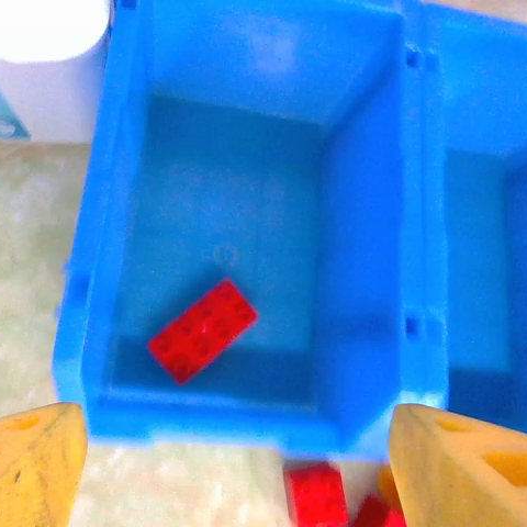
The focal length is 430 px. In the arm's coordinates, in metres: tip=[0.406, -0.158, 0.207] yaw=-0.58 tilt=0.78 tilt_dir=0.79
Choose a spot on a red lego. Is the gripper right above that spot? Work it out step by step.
Red lego: at (202, 329)
Where the gripper would land: (183, 382)
Offset right in the image: about 0.011 m
Offset up in the image: about 0.031 m
Image right, in the arm's axes = (cos(yaw), sin(yaw)) = (cos(-0.58), sin(-0.58)) = (0.836, -0.548)
Image up, in the arm's axes = (-sin(yaw), cos(yaw)) = (0.548, 0.836)
Move = offset right * image right + offset up * image up = 0.011 * (0.836, -0.548) + 0.031 * (0.548, 0.836) = (0.026, 0.020) m
New position = tip + move = (0.406, -0.158) + (0.026, 0.020) = (0.432, -0.138) m
Distance to move = sqrt(0.026^2 + 0.020^2) = 0.033 m
Lined up (within 0.02 m)? 0.033 >= 0.02, so no
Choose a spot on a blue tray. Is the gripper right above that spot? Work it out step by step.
Blue tray: at (88, 275)
Where the gripper would land: (183, 382)
Offset right in the image: about -0.045 m
Offset up in the image: about 0.042 m
Image right, in the arm's axes = (cos(yaw), sin(yaw)) = (cos(-0.58), sin(-0.58)) = (0.836, -0.548)
Image up, in the arm's axes = (-sin(yaw), cos(yaw)) = (0.548, 0.836)
Move = offset right * image right + offset up * image up = -0.045 * (0.836, -0.548) + 0.042 * (0.548, 0.836) = (-0.015, 0.060) m
New position = tip + move = (0.406, -0.158) + (-0.015, 0.060) = (0.391, -0.098) m
Distance to move = sqrt((-0.015)^2 + 0.060^2) = 0.062 m
Lined up (within 0.02 m)? 0.062 >= 0.02, so no
